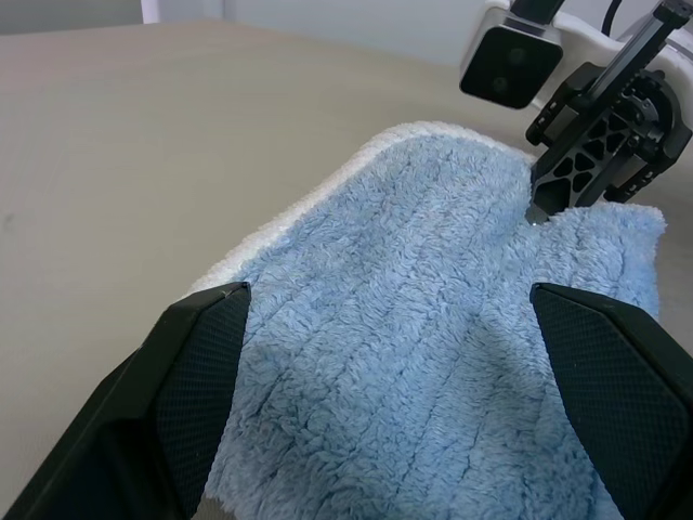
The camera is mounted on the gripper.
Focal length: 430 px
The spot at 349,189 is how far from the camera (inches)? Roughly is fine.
about 6 inches
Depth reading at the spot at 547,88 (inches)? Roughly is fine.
about 8 inches
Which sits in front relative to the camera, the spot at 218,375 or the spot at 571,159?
the spot at 218,375
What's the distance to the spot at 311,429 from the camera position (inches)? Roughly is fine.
about 4 inches
